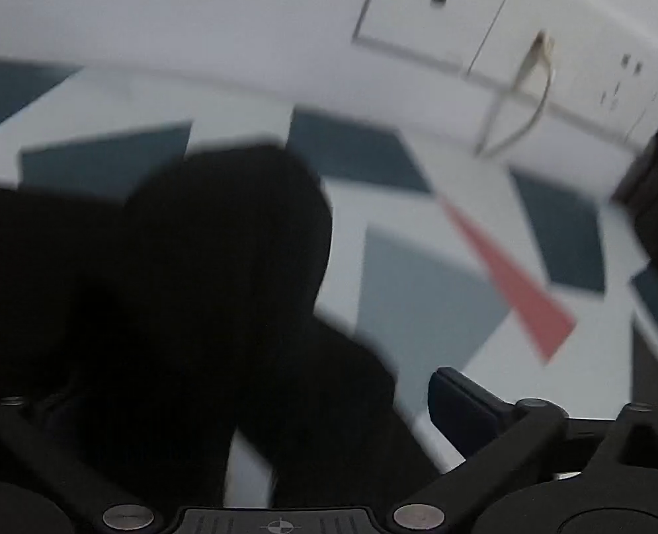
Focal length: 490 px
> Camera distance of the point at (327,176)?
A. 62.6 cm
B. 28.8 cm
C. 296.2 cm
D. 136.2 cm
B.
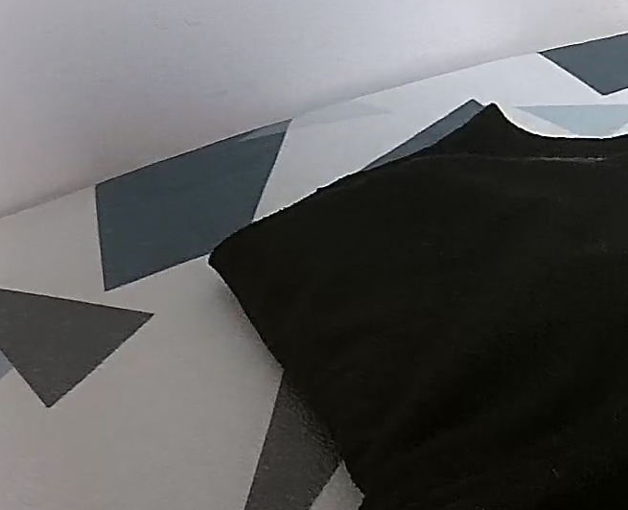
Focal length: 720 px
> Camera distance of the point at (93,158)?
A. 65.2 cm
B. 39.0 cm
B.
